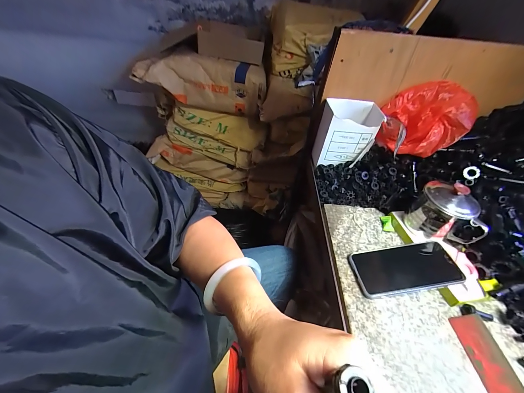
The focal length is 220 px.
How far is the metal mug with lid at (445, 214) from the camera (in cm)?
38.7
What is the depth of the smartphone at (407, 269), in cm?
35.9
